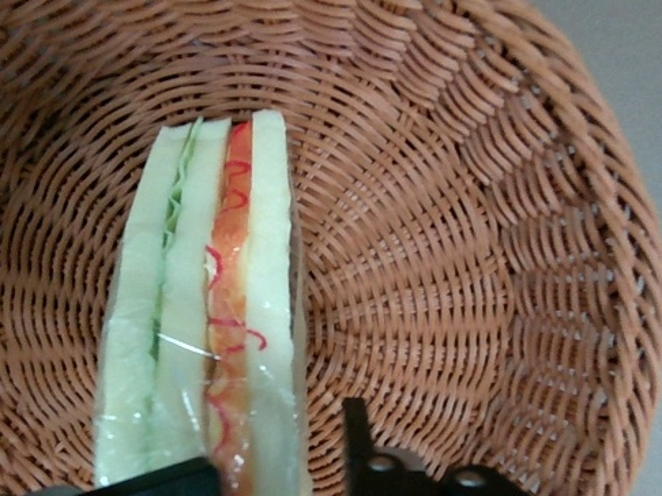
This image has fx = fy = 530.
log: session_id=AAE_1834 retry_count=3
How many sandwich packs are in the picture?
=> There is one sandwich pack.
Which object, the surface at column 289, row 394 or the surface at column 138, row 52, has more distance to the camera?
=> the surface at column 138, row 52
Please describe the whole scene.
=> A sandwich in clear plastic wrap sits in a round, brown woven basket. It has pale bread with green and orange-red fillings. Dark gripper parts show along the bottom edge, and a plain grey surface is visible beyond the basket's rim.
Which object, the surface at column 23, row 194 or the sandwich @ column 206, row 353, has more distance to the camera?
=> the surface at column 23, row 194
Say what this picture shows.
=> It shows a plastic-wrapped sandwich in a brown woven basket, with black gripper parts at the bottom edge.
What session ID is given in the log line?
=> The session ID is AAE_1834.
